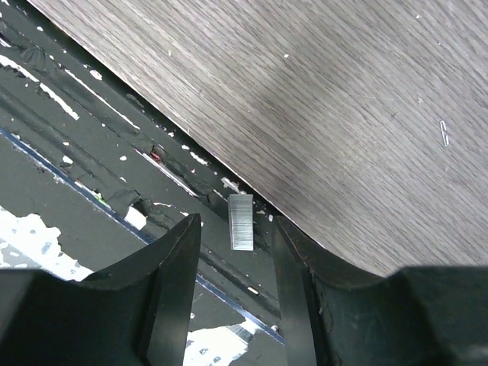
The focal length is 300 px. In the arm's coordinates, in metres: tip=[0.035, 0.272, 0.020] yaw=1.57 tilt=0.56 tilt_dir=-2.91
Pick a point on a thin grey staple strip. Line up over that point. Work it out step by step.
Thin grey staple strip: at (239, 202)
Spot straight below the gripper: (238, 214)
Offset right in the image ~ 0.000 m
Offset up in the image ~ 0.006 m
Image right, in the arm's axes = (cos(yaw), sin(yaw)) = (cos(1.57), sin(1.57)) = (0.001, 1.000)
Image up, in the arm's axes = (-sin(yaw), cos(yaw)) = (-1.000, 0.001)
Move = offset right * image right + offset up * image up = 0.000 * (0.001, 1.000) + 0.006 * (-1.000, 0.001) = (-0.006, 0.000) m
New position = tip + move = (0.035, 0.272) + (-0.006, 0.000) = (0.029, 0.272) m
Distance to move = sqrt((-0.006)**2 + 0.000**2) = 0.006 m
Lined up before moving (within 0.02 m)? 0.006 < 0.02, so yes
